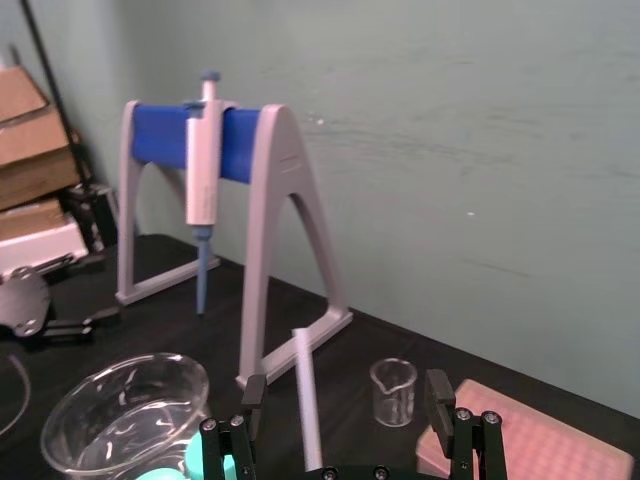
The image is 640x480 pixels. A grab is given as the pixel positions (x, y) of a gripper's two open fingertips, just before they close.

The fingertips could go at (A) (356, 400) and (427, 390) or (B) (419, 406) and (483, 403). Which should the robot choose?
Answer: A

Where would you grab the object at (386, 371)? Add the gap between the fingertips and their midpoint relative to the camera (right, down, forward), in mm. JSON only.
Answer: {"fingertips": [[359, 394], [427, 400]], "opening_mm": 62, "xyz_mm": [64, 140, 364]}

